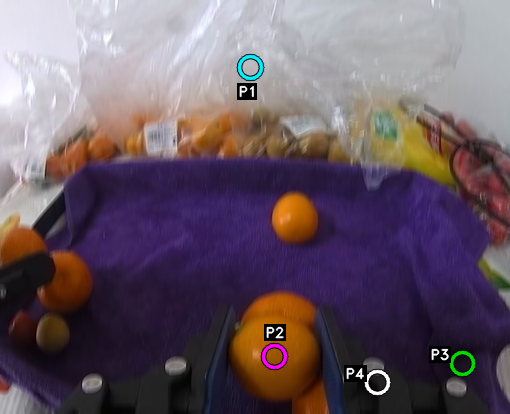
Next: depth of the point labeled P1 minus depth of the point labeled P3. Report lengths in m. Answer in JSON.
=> {"value_m": 0.137}
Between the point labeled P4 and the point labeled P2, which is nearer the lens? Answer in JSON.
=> {"value": "point labeled P4"}
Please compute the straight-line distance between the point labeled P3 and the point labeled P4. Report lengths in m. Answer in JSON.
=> {"value_m": 0.081}
